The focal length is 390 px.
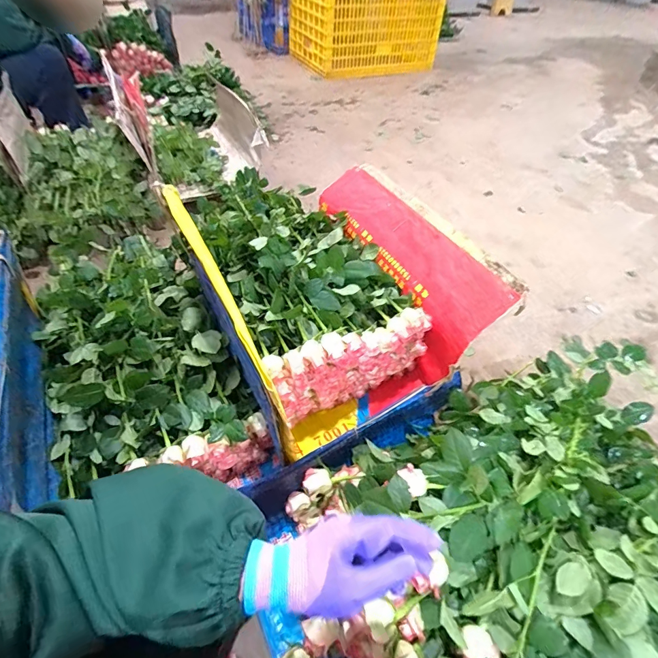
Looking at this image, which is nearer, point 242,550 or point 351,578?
point 351,578

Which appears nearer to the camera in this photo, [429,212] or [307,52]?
[429,212]

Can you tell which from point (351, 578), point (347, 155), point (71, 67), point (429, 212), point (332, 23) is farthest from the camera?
point (332, 23)

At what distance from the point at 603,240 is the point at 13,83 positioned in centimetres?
226.2

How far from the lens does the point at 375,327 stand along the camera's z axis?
2.720 feet

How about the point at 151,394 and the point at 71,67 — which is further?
the point at 71,67

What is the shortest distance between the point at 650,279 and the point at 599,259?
0.20 m

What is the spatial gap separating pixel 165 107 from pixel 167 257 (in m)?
0.92

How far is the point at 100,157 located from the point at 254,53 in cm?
128.1

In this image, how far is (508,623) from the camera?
545 mm

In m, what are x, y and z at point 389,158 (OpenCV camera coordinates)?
(0.301, -0.852, 1.936)

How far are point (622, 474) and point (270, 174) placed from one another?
161.1 centimetres

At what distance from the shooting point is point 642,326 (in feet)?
4.34

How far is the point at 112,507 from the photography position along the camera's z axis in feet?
1.16

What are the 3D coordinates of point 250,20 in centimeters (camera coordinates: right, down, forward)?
(-41.6, -162.8, 204.9)

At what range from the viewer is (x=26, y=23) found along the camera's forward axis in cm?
102.2

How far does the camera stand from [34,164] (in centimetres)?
121.4

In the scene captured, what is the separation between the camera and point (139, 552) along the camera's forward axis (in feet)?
1.07

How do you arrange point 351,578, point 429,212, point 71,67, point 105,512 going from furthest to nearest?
point 71,67 > point 429,212 > point 105,512 > point 351,578

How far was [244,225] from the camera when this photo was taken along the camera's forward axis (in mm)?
984

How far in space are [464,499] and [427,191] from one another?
1.52 metres

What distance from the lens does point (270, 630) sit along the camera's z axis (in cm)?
69.7

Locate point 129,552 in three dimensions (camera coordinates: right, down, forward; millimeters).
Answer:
(-168, 189, 327)
